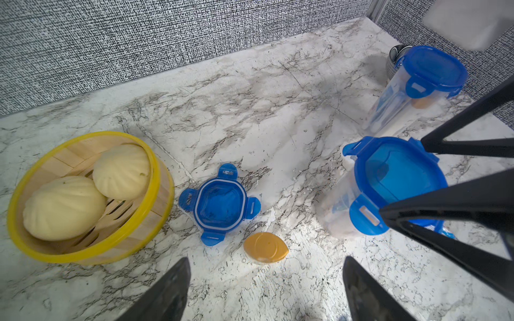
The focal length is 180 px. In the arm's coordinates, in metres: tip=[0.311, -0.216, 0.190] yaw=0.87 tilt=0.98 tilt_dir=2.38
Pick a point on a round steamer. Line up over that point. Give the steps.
Round steamer: at (132, 220)
Going straight down, the gripper lands at: (251, 268)
Error right in the image ≈ -0.142 m
Error up in the image ≈ 0.045 m
Image right, in the arm's axes = (cos(yaw), sin(yaw)) = (cos(0.87), sin(0.87)) = (0.645, 0.764)
Image up, in the arm's axes = (-sin(yaw), cos(yaw)) = (-0.764, 0.645)
Move = error right · image right + error up · image up = -0.142 · (0.645, 0.764) + 0.045 · (-0.764, 0.645) = (-0.126, -0.079) m
Goal = tip + move = (0.311, -0.216) + (-0.126, -0.079) = (0.185, -0.295) m
Length of the move = √((-0.126)² + (-0.079)²) = 0.149 m
Lined up already (within 0.02 m)? 0.149 ≥ 0.02, so no
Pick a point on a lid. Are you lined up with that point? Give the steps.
Lid: at (436, 70)
Going straight down, the gripper lands at: (251, 268)
Error right in the image ≈ 0.242 m
Error up in the image ≈ 0.221 m
Image right, in the arm's axes = (cos(yaw), sin(yaw)) = (cos(0.87), sin(0.87)) = (0.645, 0.764)
Image up, in the arm's axes = (-sin(yaw), cos(yaw)) = (-0.764, 0.645)
Move = error right · image right + error up · image up = 0.242 · (0.645, 0.764) + 0.221 · (-0.764, 0.645) = (-0.013, 0.327) m
Goal = tip + move = (0.311, -0.216) + (-0.013, 0.327) = (0.298, 0.111) m
Length of the move = √((-0.013)² + 0.327²) = 0.327 m
Lined up (within 0.02 m)? 0.327 ≥ 0.02, so no
